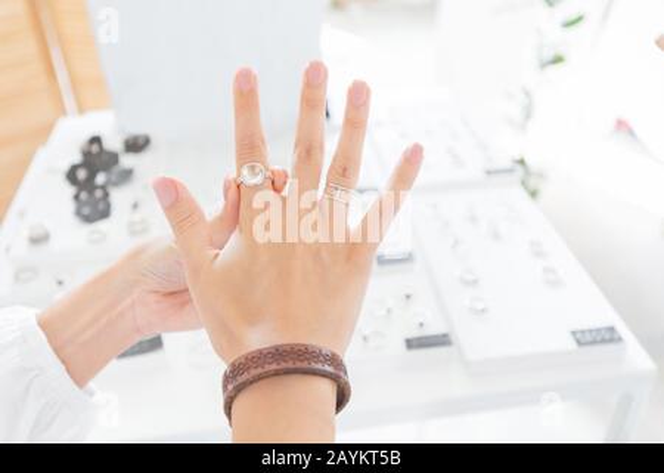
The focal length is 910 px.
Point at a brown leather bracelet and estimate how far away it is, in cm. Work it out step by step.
Position in the image: (285, 365)
Opposite edges: (225, 373), (344, 365)
Size in the image = √((344 - 225)² + (373 - 365)²) = 119 px
Actual size ≈ 6.2 cm
Depth = focal length · actual size / size in the image = 910 · 6.2 / 119 = 47.4 cm
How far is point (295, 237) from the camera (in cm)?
50.2
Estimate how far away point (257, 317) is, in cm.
48.4
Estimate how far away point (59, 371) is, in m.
0.65
